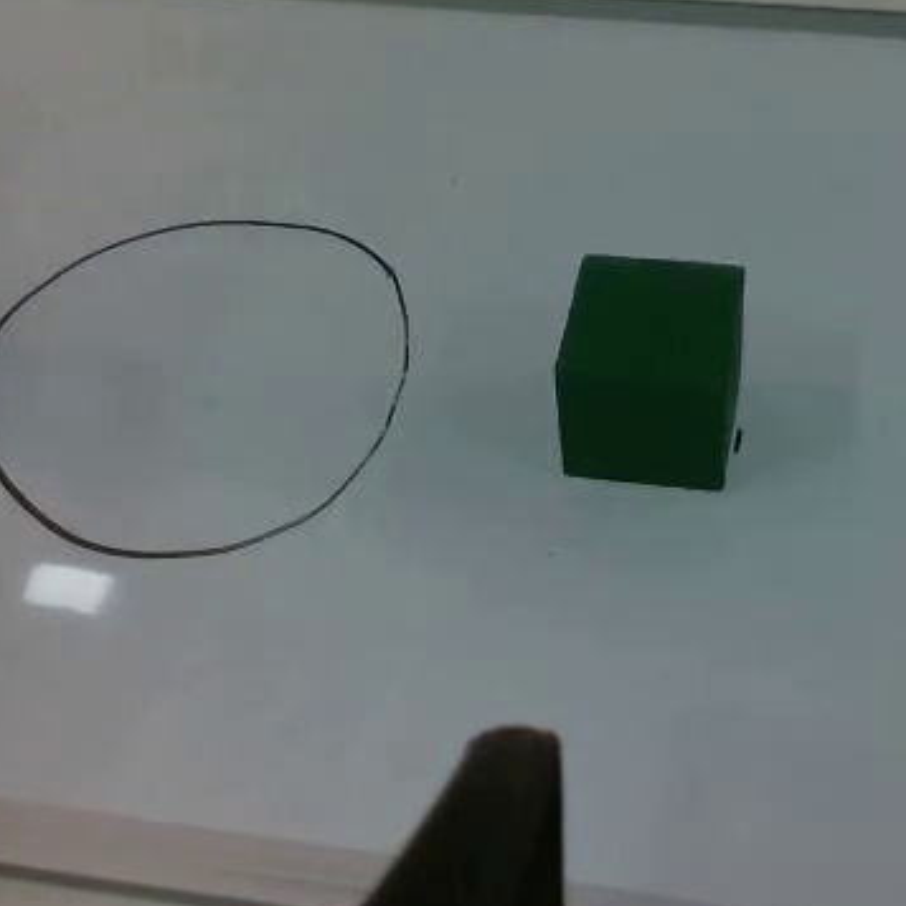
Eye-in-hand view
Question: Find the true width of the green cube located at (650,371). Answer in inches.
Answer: 2.0 inches.

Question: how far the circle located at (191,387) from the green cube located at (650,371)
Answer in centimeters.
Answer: 16.7 centimeters.

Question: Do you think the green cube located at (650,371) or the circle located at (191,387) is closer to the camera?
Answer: The green cube.

